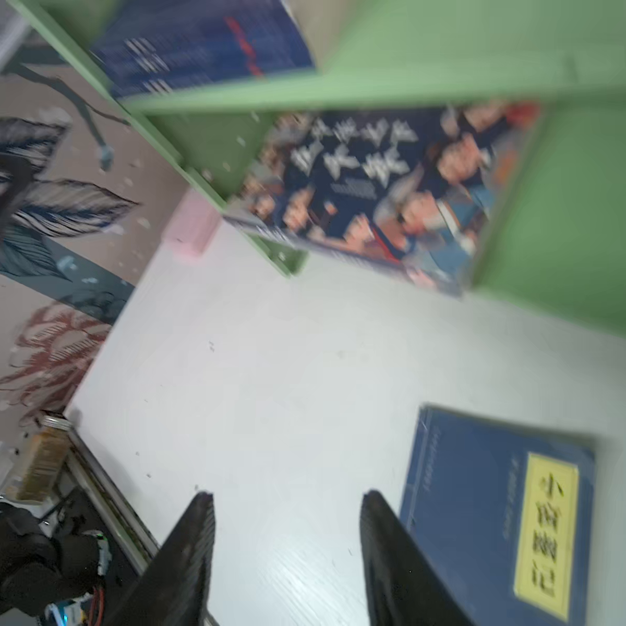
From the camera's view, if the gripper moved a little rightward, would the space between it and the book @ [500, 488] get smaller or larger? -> Smaller.
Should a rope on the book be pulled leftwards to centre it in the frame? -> Yes.
